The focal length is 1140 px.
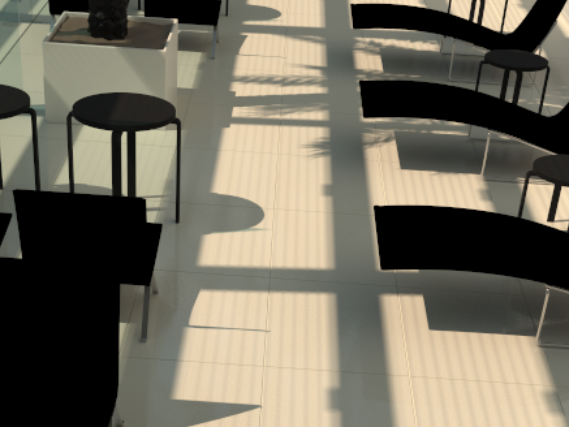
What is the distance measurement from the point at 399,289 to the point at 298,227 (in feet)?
3.59

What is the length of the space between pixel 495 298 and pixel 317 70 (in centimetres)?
484

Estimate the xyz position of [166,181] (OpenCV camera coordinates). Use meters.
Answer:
(-0.89, -0.23, 8.80)

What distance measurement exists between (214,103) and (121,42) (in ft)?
3.45

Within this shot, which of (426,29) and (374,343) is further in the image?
(426,29)

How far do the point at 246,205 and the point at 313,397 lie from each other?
2.65 metres

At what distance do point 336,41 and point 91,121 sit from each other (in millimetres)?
5605

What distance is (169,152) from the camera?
369 inches

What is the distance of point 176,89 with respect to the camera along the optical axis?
10.7 metres

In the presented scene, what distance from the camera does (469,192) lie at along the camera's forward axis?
355 inches

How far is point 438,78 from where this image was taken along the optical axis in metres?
11.7

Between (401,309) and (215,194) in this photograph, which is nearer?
(401,309)

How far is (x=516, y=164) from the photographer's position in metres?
9.65

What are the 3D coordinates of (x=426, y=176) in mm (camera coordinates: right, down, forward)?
(1115, -270, 9265)

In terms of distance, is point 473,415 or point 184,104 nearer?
point 473,415

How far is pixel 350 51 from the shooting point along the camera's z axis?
12.4 m

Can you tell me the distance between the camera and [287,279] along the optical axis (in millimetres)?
7422

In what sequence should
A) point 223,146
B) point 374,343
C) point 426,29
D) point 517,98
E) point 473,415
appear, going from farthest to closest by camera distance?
point 426,29, point 517,98, point 223,146, point 374,343, point 473,415

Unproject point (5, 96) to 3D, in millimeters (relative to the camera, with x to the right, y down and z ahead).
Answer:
(-1857, -751, 7891)

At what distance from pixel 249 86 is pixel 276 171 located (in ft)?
6.91

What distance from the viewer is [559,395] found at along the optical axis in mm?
6295

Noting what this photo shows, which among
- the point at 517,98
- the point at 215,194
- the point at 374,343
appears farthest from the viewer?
the point at 517,98

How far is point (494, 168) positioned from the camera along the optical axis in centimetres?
953
